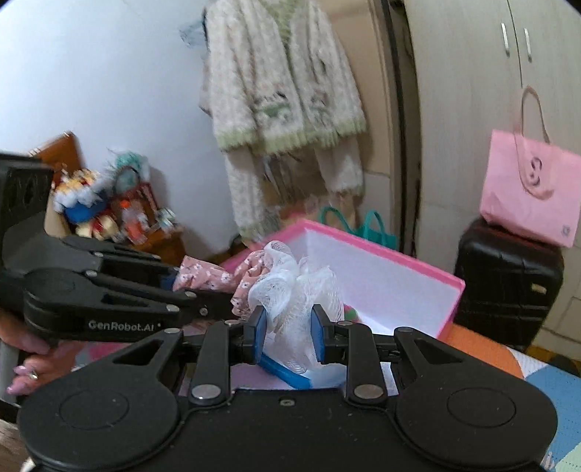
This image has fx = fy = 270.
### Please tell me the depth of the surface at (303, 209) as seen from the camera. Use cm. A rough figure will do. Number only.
121

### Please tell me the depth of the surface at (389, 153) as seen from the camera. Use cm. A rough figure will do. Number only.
105

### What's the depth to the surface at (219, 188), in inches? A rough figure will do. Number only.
59

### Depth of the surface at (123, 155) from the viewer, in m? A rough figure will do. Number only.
1.04

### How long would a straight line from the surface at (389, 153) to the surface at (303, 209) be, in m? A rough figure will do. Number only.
0.45

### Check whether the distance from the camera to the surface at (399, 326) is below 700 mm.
yes

